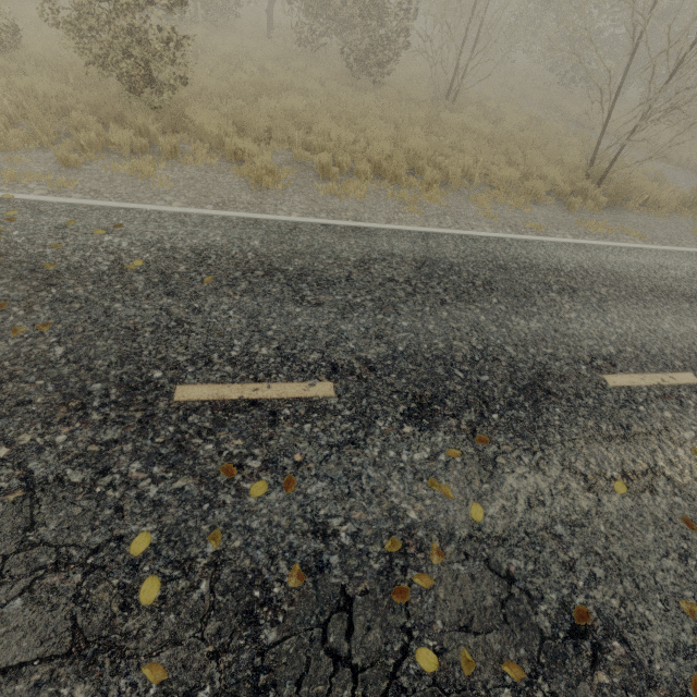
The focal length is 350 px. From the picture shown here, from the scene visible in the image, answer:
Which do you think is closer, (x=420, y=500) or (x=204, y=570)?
(x=204, y=570)

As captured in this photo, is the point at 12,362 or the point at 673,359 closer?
the point at 12,362

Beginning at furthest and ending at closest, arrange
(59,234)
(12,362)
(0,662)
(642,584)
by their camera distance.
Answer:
(59,234) > (12,362) > (642,584) > (0,662)

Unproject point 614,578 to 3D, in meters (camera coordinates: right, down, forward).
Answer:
(2.19, 1.89, 2.86)

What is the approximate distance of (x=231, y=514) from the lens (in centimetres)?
268

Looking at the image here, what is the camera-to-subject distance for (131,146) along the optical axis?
6.82m

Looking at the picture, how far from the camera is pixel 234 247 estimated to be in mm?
5027

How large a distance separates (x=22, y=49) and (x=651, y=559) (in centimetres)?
1559

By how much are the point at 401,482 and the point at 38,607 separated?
8.49 feet

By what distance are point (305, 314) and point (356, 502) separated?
2275 millimetres

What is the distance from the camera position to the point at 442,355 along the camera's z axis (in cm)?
419

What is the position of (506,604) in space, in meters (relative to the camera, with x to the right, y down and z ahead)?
(1.19, 1.92, 2.61)

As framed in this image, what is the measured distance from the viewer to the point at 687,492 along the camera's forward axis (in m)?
3.50

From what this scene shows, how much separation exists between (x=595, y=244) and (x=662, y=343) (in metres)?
3.08

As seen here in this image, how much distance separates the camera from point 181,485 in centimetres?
275

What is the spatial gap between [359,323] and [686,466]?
3849mm

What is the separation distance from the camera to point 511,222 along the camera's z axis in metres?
7.73

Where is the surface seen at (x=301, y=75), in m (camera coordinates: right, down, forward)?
(-1.73, -9.96, 12.72)

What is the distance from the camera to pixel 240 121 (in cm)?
836

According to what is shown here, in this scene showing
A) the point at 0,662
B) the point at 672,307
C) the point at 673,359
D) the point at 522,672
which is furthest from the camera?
the point at 672,307

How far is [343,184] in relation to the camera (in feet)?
24.3

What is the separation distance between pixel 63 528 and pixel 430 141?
11.9 meters

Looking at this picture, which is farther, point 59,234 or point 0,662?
point 59,234
